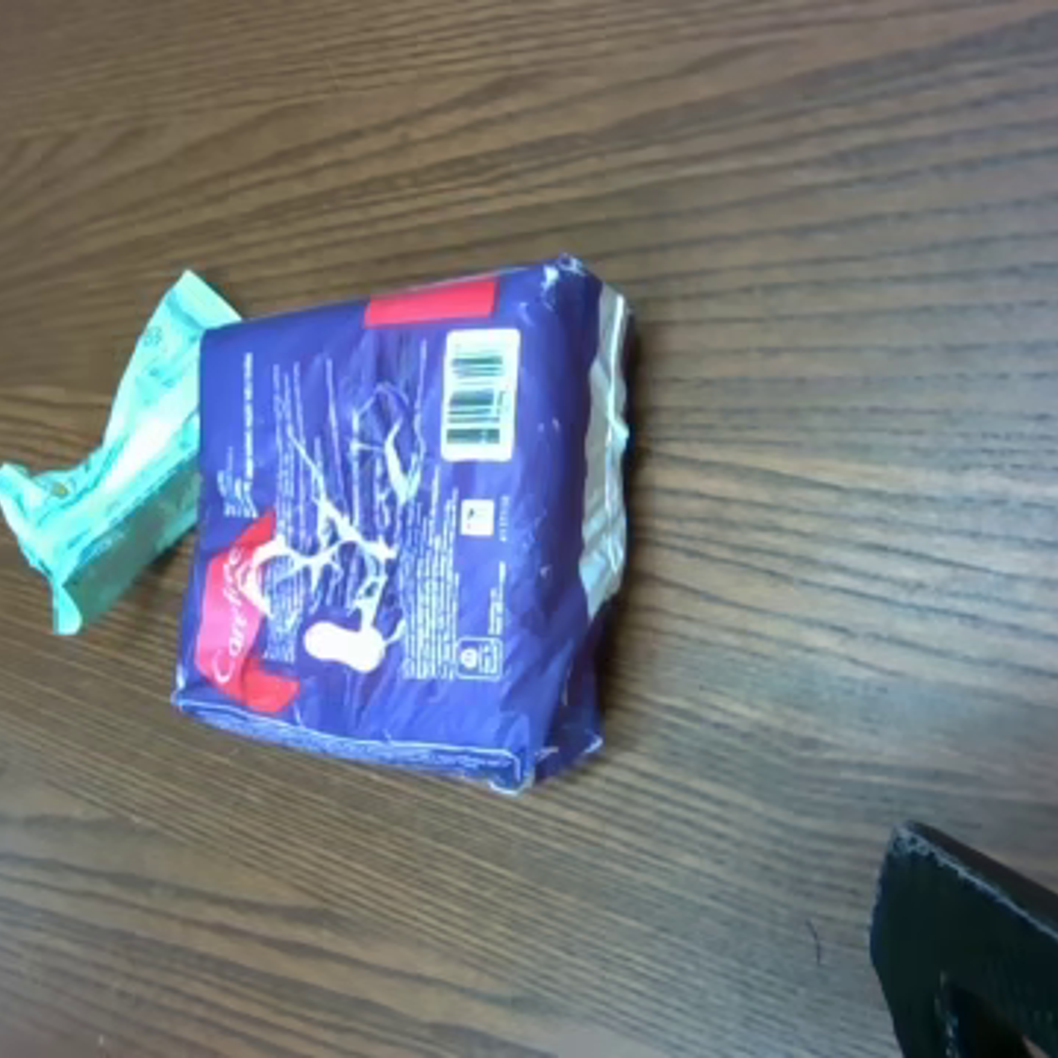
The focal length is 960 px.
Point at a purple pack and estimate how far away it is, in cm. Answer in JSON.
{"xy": [412, 412], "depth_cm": 24.6}
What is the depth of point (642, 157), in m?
0.290
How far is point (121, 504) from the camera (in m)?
0.337
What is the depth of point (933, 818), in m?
0.228
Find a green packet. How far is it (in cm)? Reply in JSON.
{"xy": [101, 515], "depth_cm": 34.1}
